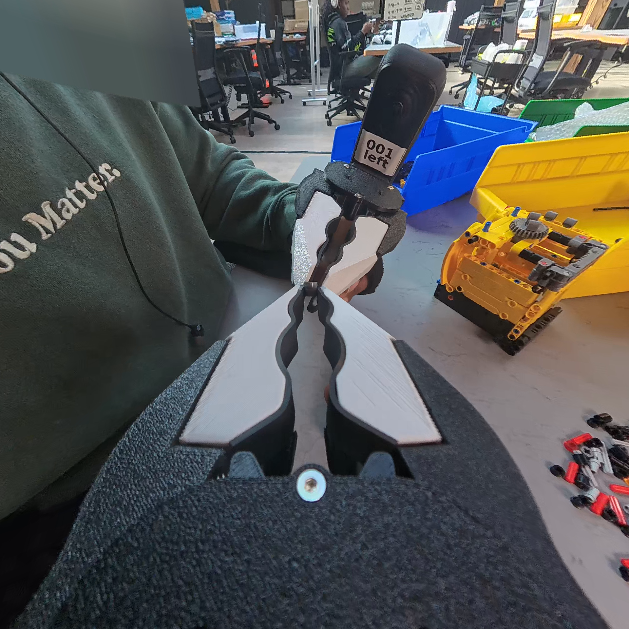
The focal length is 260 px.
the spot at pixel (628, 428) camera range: 8 inches
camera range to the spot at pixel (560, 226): 10 inches
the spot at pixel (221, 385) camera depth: 3 inches
